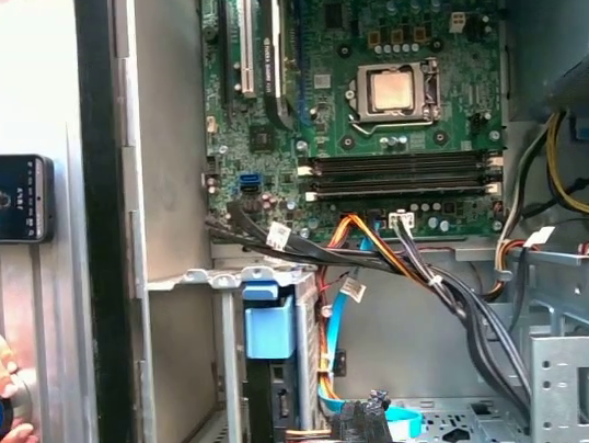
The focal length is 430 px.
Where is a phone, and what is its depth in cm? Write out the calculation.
Pixel: (19, 179)
Endpoints: (20, 155), (20, 242)
Span in pixels = 242 - 155 = 87 px
Real span ≈ 7.8 cm
Distance = focal length * real span / span in pixels = 430 * 7.8 / 87 = 38.6 cm
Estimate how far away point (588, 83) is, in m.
0.268
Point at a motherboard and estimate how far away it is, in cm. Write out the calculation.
Pixel: (354, 91)
Endpoints: (206, 111), (500, 111)
Span in pixels = 500 - 206 = 294 px
Real span ≈ 24.3 cm
Distance = focal length * real span / span in pixels = 430 * 24.3 / 294 = 35.5 cm
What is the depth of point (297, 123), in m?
0.350
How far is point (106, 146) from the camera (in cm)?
20.9
